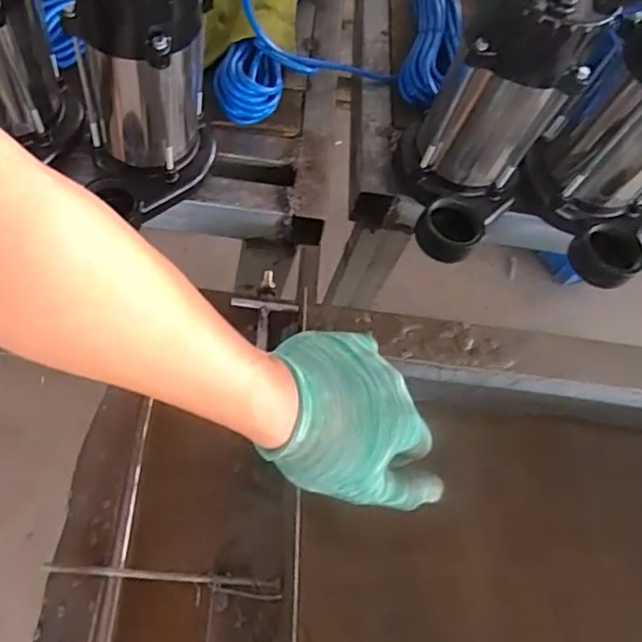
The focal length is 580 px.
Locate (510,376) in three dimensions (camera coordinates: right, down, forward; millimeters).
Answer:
(155, 37, 547)

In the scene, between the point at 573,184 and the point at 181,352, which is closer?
the point at 181,352

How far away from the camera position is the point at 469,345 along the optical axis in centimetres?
54.0

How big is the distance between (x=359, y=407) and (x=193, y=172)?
0.875 ft

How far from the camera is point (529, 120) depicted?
49.9cm

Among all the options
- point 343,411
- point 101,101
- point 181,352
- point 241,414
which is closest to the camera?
point 181,352

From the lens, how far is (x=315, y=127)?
61.0 cm

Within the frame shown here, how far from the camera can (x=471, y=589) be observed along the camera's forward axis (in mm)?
595

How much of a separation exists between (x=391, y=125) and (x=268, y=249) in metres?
0.197

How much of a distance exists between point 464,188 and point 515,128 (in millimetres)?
75

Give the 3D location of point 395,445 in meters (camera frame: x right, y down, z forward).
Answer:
(0.043, 0.072, 0.410)

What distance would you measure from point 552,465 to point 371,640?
22.1 centimetres

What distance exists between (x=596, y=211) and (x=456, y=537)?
0.333 metres

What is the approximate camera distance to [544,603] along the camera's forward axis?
1.922 ft

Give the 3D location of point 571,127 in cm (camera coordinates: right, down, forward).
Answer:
(23.9, -19.4, 57.4)

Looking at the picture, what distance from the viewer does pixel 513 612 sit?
0.586m

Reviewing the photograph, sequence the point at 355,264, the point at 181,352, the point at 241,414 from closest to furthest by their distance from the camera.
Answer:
the point at 181,352, the point at 241,414, the point at 355,264

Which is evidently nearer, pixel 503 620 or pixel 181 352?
pixel 181 352

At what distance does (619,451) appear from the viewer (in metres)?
0.610

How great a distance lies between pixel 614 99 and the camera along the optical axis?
0.514m

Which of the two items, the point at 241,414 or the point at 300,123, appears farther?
the point at 300,123

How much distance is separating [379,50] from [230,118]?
0.242 meters

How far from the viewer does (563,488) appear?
1.991 feet
